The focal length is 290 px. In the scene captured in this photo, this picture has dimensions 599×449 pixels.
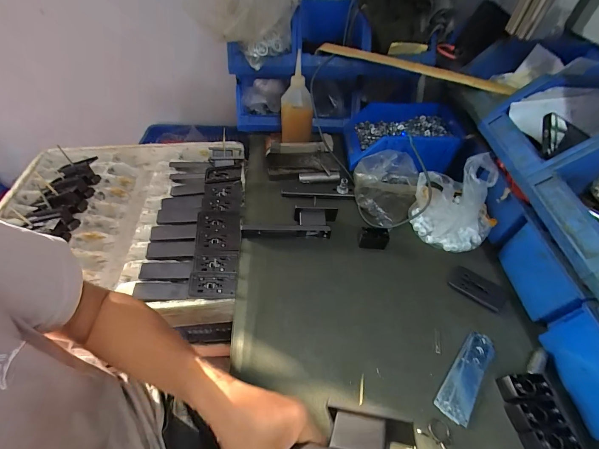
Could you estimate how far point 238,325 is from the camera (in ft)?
1.466

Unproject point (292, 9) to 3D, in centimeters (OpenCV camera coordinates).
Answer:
(-1.7, -49.0, 65.3)

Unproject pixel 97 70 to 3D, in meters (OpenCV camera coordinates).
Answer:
(-0.757, -0.579, 1.077)

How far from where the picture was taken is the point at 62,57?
1093mm

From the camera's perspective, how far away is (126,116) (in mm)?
1235

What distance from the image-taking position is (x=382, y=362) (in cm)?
42.1

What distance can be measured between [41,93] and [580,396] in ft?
6.268

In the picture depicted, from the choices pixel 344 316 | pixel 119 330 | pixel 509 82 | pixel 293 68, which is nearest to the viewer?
pixel 119 330

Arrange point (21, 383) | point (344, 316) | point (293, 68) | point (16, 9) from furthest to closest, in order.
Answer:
point (16, 9), point (293, 68), point (344, 316), point (21, 383)

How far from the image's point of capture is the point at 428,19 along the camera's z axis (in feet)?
2.110

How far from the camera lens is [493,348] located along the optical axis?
1.470 ft

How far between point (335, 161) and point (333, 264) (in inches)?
10.38

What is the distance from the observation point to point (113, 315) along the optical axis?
0.361m

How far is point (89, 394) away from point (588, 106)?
0.851 m

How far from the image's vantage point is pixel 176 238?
1.964 ft

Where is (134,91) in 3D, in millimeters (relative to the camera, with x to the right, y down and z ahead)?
(-615, -498, 1073)

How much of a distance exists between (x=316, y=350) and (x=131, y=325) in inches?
9.91

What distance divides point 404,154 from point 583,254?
336 millimetres

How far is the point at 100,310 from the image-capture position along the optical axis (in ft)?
1.195

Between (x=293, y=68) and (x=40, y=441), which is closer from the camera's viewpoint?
(x=40, y=441)

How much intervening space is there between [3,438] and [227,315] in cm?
34.3

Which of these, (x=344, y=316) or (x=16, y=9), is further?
(x=16, y=9)

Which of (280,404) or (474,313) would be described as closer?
(280,404)
